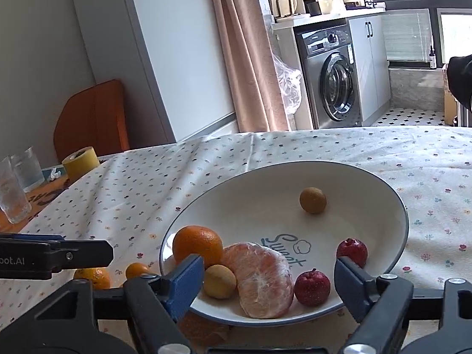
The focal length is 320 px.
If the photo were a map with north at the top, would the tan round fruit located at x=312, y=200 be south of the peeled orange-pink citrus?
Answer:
No
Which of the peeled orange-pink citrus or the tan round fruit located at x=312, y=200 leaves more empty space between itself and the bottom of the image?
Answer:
The tan round fruit
